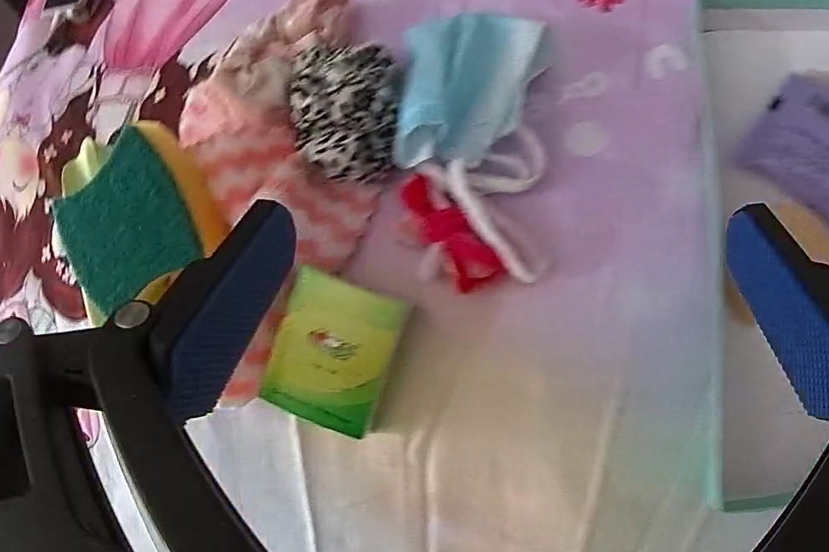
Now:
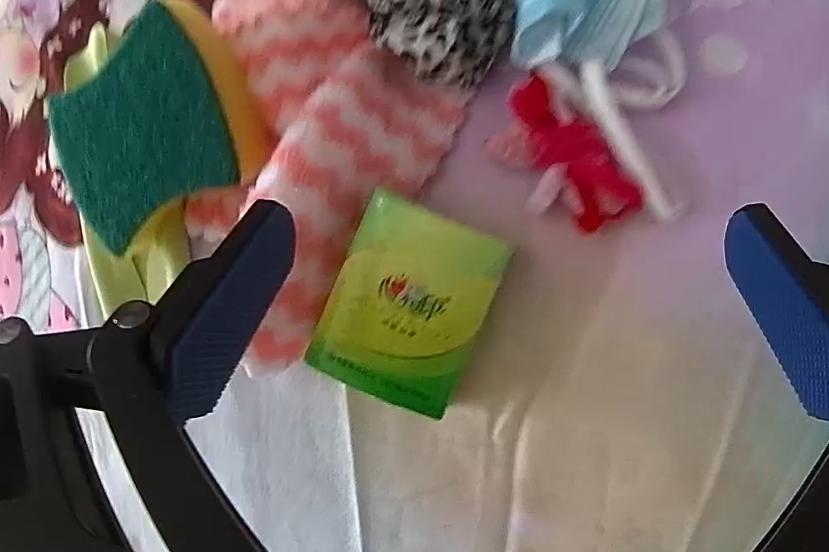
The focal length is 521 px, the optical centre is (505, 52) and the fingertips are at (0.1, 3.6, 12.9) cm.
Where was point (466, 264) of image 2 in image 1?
[371, 320]
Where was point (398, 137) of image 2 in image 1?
[321, 225]
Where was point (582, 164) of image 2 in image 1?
[456, 241]
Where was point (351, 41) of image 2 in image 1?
[283, 152]
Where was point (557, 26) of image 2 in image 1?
[429, 135]
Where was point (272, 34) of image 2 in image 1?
[221, 149]
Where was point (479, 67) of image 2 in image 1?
[379, 168]
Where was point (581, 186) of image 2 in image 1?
[456, 258]
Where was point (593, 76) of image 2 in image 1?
[456, 173]
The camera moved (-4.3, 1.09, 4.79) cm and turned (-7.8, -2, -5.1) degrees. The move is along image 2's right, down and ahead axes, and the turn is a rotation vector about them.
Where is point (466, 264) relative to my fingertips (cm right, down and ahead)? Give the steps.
Same point in image 1: (371, 320)
Lens distortion: too large to triangulate
Depth ~ 14.6 cm
Right of the camera ~ -1.2 cm
Down from the camera ~ 6.3 cm
Offset = (right, down, depth) - fingertips = (-1.2, 6.3, 14.6) - (0.1, 3.6, 12.9) = (-1.3, 2.7, 1.7) cm
Is that point where the fingertips would close? no
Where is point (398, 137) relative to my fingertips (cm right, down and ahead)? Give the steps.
Same point in image 1: (321, 225)
Lens distortion: too large to triangulate
Depth ~ 17.6 cm
Right of the camera = (x - centre x) * depth / focal length = (398 - 505) * 17.6 / 521 = -3.6 cm
Down from the camera = (y - centre y) * depth / focal length = (137 - 52) * 17.6 / 521 = 2.9 cm
Offset = (right, down, depth) - fingertips = (-3.6, 2.9, 17.6) - (0.1, 3.6, 12.9) = (-3.7, -0.7, 4.7) cm
Is that point where the fingertips would close? no
